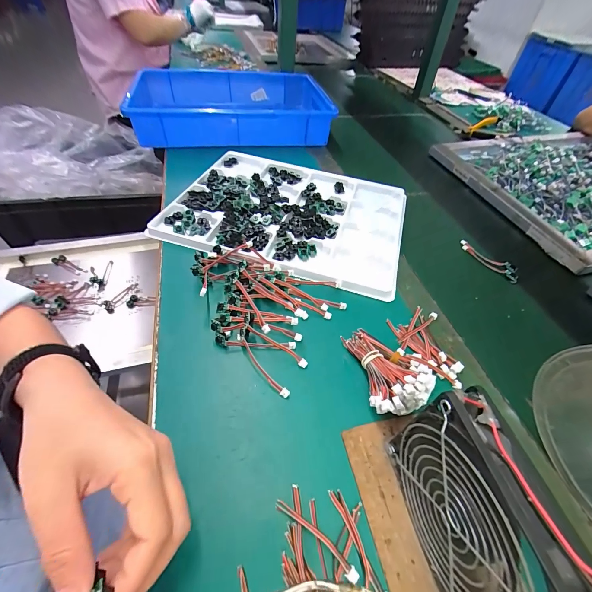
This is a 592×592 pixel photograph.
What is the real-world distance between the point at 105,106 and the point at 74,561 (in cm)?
144.0

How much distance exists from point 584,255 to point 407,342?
13.77 inches

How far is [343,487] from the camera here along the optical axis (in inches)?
9.74

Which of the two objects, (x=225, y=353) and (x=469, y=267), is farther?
(x=469, y=267)

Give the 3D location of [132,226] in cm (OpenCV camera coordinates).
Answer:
(-51.4, -21.9, 93.7)

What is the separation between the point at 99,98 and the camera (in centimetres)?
112.9

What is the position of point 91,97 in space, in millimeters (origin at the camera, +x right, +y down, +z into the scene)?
(-798, -774, 1162)

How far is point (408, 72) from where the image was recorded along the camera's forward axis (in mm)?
1244

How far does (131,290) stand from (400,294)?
2.037 ft

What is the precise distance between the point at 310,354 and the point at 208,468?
5.72 inches

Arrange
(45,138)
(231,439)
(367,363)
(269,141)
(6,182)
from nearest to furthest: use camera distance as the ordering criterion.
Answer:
(231,439)
(367,363)
(269,141)
(6,182)
(45,138)

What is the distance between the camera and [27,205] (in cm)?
87.4

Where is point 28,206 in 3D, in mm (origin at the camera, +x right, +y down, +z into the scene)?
(-793, -264, 882)

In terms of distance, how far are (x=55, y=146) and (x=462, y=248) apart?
4.136ft

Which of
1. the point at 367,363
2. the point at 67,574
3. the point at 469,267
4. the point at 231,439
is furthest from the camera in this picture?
the point at 469,267

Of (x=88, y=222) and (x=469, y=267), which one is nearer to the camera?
(x=469, y=267)

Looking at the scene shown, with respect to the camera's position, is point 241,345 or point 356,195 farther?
point 356,195

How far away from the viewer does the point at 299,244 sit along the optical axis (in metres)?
0.436

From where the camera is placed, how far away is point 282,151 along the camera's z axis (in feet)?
2.171

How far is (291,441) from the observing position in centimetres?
26.9

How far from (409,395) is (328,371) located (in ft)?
0.296

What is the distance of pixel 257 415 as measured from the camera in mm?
283

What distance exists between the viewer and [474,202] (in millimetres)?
577
